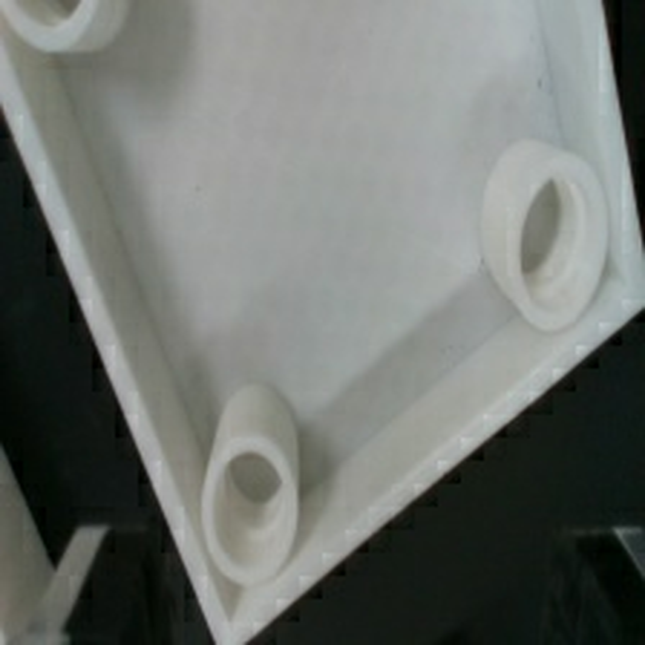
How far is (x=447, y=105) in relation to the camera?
0.541 ft

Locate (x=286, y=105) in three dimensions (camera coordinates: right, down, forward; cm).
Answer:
(-1.4, -4.3, 16.2)

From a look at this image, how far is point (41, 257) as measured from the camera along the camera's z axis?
0.168 m

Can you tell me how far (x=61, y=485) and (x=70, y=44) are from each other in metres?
0.101

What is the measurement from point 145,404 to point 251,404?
0.121 ft

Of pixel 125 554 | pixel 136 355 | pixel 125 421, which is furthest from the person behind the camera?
pixel 125 421

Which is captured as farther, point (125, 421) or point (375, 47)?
point (125, 421)

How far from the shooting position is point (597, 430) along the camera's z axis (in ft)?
0.634

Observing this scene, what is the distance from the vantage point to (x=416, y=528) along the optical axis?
0.195 metres

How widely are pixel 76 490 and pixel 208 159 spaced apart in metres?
0.095

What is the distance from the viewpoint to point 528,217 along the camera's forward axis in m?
0.172

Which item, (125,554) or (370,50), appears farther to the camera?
(370,50)

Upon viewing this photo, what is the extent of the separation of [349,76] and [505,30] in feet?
0.183

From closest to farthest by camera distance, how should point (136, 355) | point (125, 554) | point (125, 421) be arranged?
point (125, 554) → point (136, 355) → point (125, 421)

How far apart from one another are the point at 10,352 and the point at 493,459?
0.636 ft

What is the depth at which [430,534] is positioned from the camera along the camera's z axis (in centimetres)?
19.6

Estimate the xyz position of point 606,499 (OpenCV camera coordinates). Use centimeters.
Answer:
(12.2, 4.5, 19.9)

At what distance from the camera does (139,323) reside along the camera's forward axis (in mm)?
163

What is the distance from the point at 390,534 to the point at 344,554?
3.8cm

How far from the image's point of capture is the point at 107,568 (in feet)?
0.237

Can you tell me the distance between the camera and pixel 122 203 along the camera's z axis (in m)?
0.165

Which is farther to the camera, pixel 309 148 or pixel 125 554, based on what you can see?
pixel 309 148

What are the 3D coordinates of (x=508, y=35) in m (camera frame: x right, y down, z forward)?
(0.064, -0.056, 0.162)
